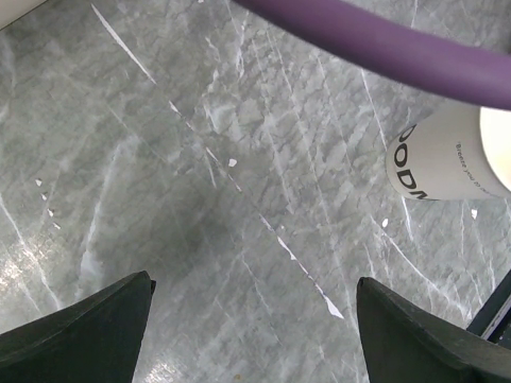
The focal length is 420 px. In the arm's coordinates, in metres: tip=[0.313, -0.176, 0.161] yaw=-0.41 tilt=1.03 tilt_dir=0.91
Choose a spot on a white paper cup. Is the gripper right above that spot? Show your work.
White paper cup: pixel (469, 151)
Going straight down, the gripper lands at: (180, 280)
Error right in the picture ≈ 0.165 m
Error up in the picture ≈ 0.086 m
Picture right, in the arm's axes = (cos(yaw), sin(yaw)) = (cos(-0.41), sin(-0.41)) = (0.917, -0.399)
Picture up, in the arm's axes = (-sin(yaw), cos(yaw)) = (0.399, 0.917)
Move = error right × picture right + error up × picture up = 0.165 × (0.917, -0.399) + 0.086 × (0.399, 0.917) = (0.186, 0.013) m
Goal = tip + move = (0.313, -0.176) + (0.186, 0.013) = (0.499, -0.163) m
Distance to move = √(0.186² + 0.013²) = 0.186 m
Lined up (within 0.02 m)? 0.186 ≥ 0.02, so no
